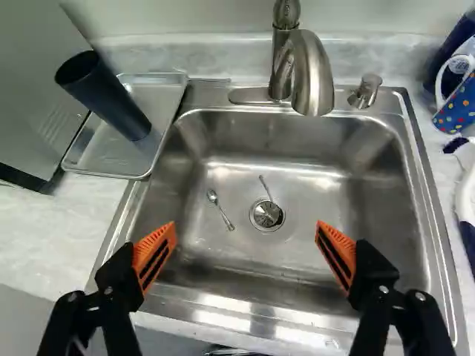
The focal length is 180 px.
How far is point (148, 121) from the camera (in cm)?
44.1
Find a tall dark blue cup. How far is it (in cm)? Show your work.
Pixel: (111, 100)
Edge pixels: (94, 112), (120, 82)
Size in the image = sqrt((120 - 94)^2 + (112 - 82)^2) = 40 px
Actual size: about 7.8 cm
Distance = focal length * actual size / size in the image = 180 * 7.8 / 40 = 35.1 cm
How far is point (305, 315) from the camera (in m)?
0.272
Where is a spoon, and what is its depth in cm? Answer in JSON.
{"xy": [220, 210], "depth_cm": 57.3}
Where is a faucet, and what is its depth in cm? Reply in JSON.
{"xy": [312, 73], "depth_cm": 20.1}
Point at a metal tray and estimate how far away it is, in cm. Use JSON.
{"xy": [154, 96], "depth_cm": 49.4}
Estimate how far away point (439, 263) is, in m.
0.277
